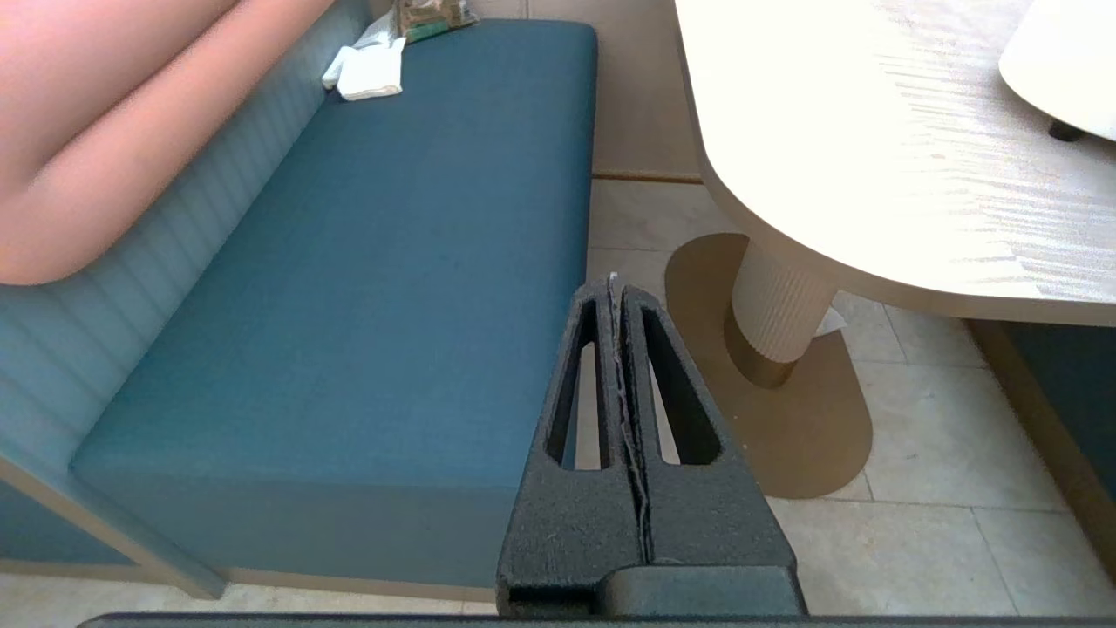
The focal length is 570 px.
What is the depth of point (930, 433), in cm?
113.2
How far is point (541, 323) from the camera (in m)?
0.714
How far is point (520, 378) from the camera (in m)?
0.661
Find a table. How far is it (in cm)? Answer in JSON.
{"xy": [871, 131], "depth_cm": 46.7}
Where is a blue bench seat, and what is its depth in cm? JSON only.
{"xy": [391, 262], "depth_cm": 79.1}
